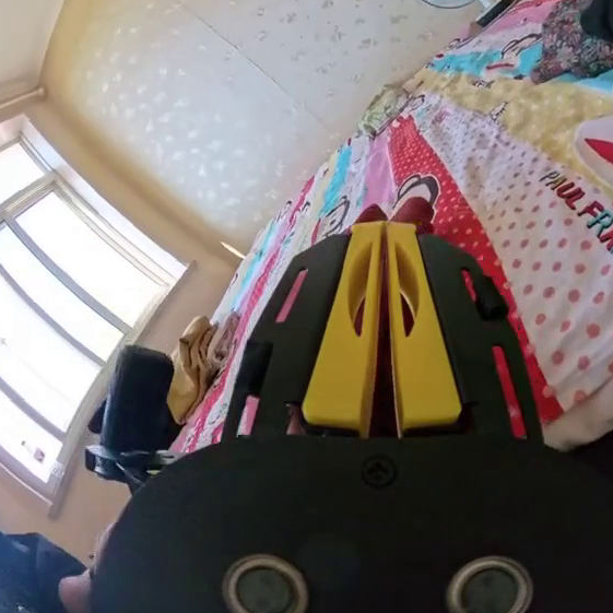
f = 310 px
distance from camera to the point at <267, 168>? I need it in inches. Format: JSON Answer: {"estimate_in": 67.7}
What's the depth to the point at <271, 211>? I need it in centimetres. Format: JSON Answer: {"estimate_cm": 193.6}
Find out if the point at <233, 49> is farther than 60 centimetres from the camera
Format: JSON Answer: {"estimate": true}
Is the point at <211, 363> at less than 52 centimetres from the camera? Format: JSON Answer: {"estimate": false}
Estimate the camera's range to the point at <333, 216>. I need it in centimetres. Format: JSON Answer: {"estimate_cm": 79.2}
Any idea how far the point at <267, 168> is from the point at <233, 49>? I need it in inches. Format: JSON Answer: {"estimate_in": 28.1}
